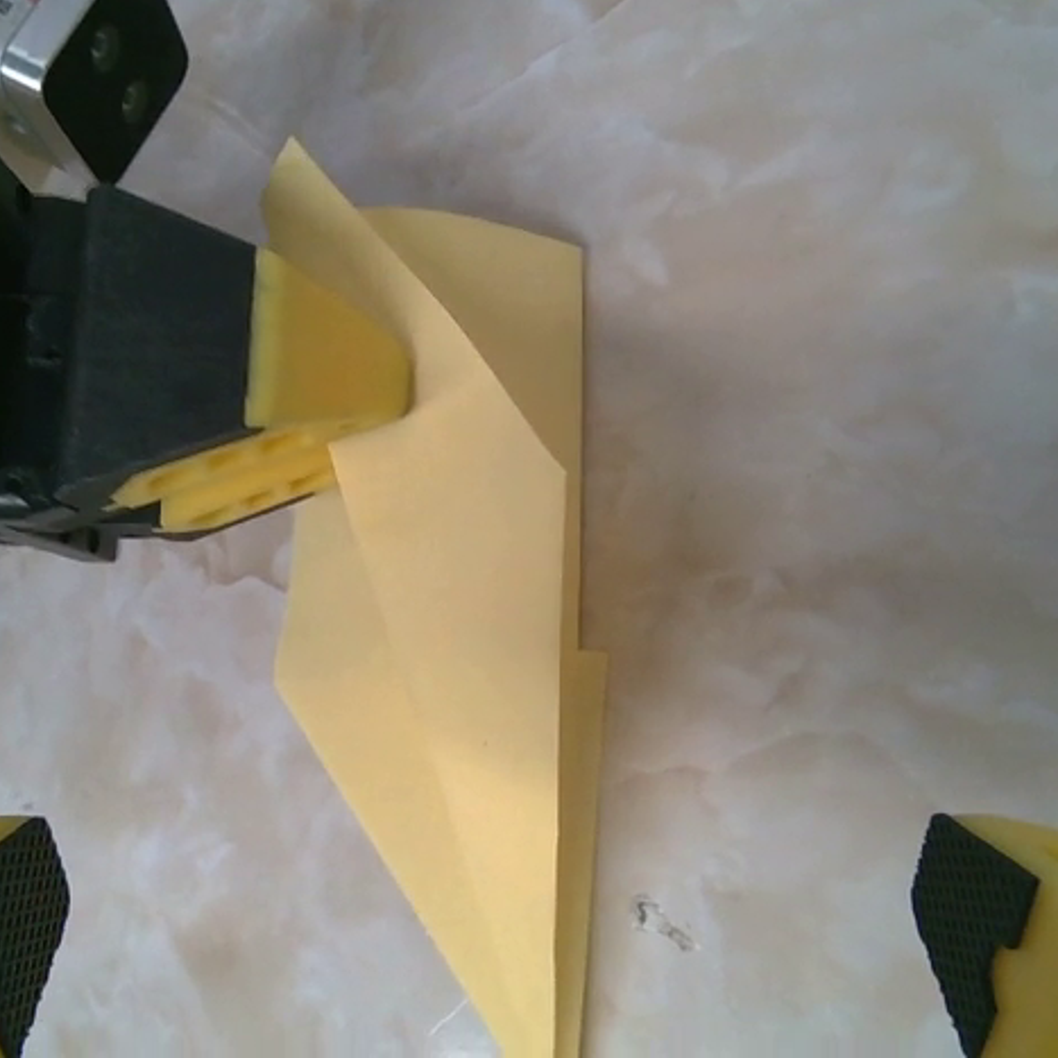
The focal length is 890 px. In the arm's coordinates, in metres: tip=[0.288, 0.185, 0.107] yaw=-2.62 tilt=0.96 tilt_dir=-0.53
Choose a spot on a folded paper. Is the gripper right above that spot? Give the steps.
Folded paper: at (463, 653)
Spot straight below the gripper: (780, 849)
Offset right in the picture: about -0.050 m
Offset up in the picture: about 0.038 m
Picture right, in the arm's axes = (cos(yaw), sin(yaw)) = (cos(-2.62), sin(-2.62)) = (-0.867, -0.498)
Picture up, in the arm's axes = (-sin(yaw), cos(yaw)) = (0.498, -0.867)
Move = offset right * picture right + offset up * picture up = -0.050 * (-0.867, -0.498) + 0.038 * (0.498, -0.867) = (0.062, -0.008) m
New position = tip + move = (0.288, 0.185) + (0.062, -0.008) = (0.350, 0.177) m
Distance to move = sqrt(0.062^2 + (-0.008)^2) = 0.063 m
Lined up (within 0.02 m)? 0.063 >= 0.02, so no
